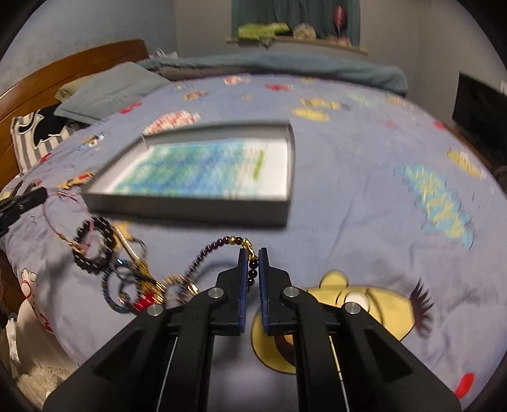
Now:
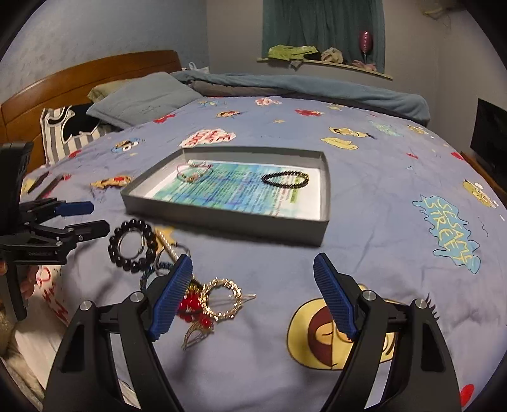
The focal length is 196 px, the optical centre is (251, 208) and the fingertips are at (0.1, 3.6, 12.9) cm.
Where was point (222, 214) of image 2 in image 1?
[178, 202]
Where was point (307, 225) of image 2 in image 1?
[267, 206]
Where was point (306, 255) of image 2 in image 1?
[268, 240]
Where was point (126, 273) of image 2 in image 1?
[90, 275]
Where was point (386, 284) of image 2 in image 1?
[368, 268]
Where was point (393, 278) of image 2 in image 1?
[377, 261]
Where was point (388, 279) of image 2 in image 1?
[370, 262]
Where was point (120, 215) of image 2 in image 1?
[81, 214]
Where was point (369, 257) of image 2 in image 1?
[346, 238]
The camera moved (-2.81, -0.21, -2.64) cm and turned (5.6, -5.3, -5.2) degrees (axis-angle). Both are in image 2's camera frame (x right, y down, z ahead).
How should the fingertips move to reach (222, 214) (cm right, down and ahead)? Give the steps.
In image 1: (178, 202)
Lens distortion: too large to triangulate
Depth ~ 20.6 cm
Right of the camera = (x - centre x) * depth / focal length = (222 - 251) * 20.6 / 196 = -3.0 cm
Down from the camera = (y - centre y) * depth / focal length = (214 - 208) * 20.6 / 196 = 0.6 cm
Offset = (right, down, depth) - fingertips = (-3.0, 0.6, 20.6) - (0.1, 3.6, 12.9) = (-3.1, -3.0, 7.7) cm
If I closed now, would that point be between the fingertips? no
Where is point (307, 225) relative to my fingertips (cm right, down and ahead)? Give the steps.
In image 1: (267, 206)
Lens distortion: too large to triangulate
Depth ~ 18.2 cm
Right of the camera ~ 5.4 cm
Down from the camera ~ 1.7 cm
Offset = (right, down, depth) - fingertips = (5.4, 1.7, 18.2) - (0.1, 3.6, 12.9) = (5.3, -1.9, 5.3) cm
If I closed now, would that point be between the fingertips? no
